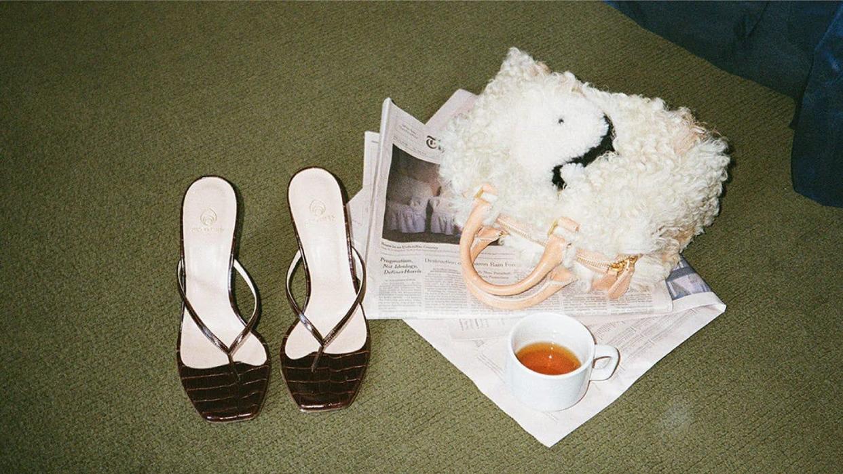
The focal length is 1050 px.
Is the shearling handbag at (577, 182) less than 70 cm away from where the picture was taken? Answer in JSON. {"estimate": false}
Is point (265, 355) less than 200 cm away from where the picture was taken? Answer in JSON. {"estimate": true}
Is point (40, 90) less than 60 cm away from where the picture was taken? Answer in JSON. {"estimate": false}
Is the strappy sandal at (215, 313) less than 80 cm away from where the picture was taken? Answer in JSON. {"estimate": false}
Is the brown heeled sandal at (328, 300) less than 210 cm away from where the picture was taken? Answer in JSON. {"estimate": true}
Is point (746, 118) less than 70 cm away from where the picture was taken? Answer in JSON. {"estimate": false}
